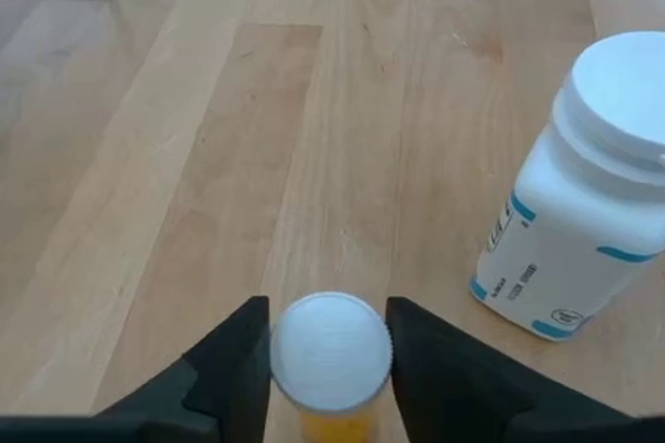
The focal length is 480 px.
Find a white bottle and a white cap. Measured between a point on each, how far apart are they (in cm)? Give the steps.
White bottle: at (640, 144), depth ≈ 10.0 cm
White cap: at (330, 340), depth ≈ 10.3 cm
Offset in the image plane ≈ 7.8 cm
Depth offset = 10.3 − 10.0 = 0.3 cm
Total distance = √(offset in the image plane² + depth offset²) = √(7.8² + 0.3²) = 7.8 cm
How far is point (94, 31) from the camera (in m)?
0.28
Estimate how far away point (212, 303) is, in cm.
17.6
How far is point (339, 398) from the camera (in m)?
0.10
